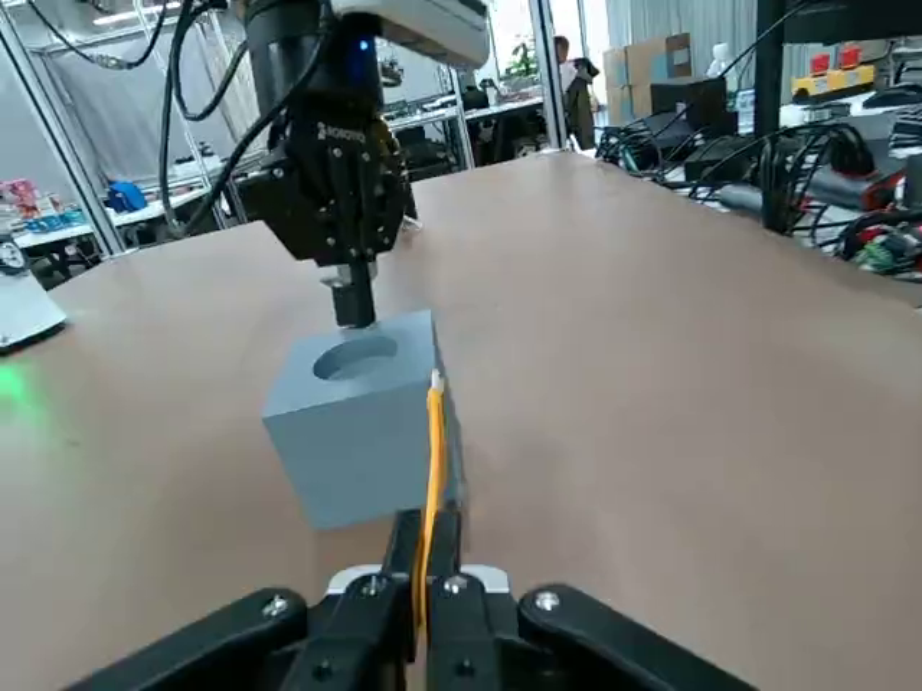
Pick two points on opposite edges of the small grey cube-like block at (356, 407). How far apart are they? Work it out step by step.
True size: about 11.1 cm
Edges: (339, 332), (382, 515)
Apparent size = sqrt((382 - 339)^2 + (515 - 332)^2) = 188 px
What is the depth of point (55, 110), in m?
1.30
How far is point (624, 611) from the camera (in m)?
0.23
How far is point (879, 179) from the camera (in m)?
0.62
